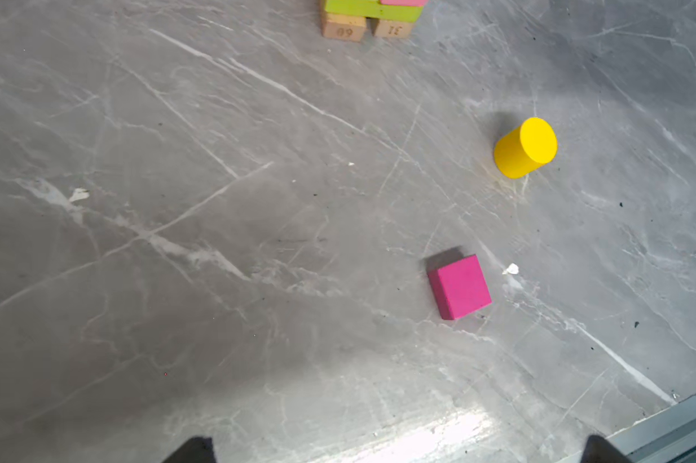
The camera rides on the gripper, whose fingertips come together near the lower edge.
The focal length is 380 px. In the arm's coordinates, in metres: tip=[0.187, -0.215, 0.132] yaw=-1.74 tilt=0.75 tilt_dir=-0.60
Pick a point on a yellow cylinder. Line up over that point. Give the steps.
Yellow cylinder: at (525, 147)
Where the gripper would land: (312, 389)
Error right in the image ≈ 0.125 m
Error up in the image ≈ 0.135 m
Image right, in the arm's axes = (cos(yaw), sin(yaw)) = (cos(-1.74), sin(-1.74)) = (-0.168, -0.986)
Image up, in the arm's axes = (-sin(yaw), cos(yaw)) = (0.986, -0.168)
Move = error right × image right + error up × image up = 0.125 × (-0.168, -0.986) + 0.135 × (0.986, -0.168) = (0.112, -0.146) m
New position = tip + move = (0.187, -0.215) + (0.112, -0.146) = (0.299, -0.361) m
Distance to move = √(0.112² + (-0.146)²) = 0.184 m
Lined up before moving (within 0.02 m)? 0.184 ≥ 0.02, so no
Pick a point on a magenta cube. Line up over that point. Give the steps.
Magenta cube: at (460, 286)
Where the gripper would land: (312, 389)
Error right in the image ≈ 0.083 m
Error up in the image ≈ 0.053 m
Image right, in the arm's axes = (cos(yaw), sin(yaw)) = (cos(-1.74), sin(-1.74)) = (-0.168, -0.986)
Image up, in the arm's axes = (-sin(yaw), cos(yaw)) = (0.986, -0.168)
Move = error right × image right + error up × image up = 0.083 × (-0.168, -0.986) + 0.053 × (0.986, -0.168) = (0.038, -0.091) m
New position = tip + move = (0.187, -0.215) + (0.038, -0.091) = (0.225, -0.306) m
Distance to move = √(0.038² + (-0.091)²) = 0.099 m
Lined up before moving (within 0.02 m)? 0.099 ≥ 0.02, so no
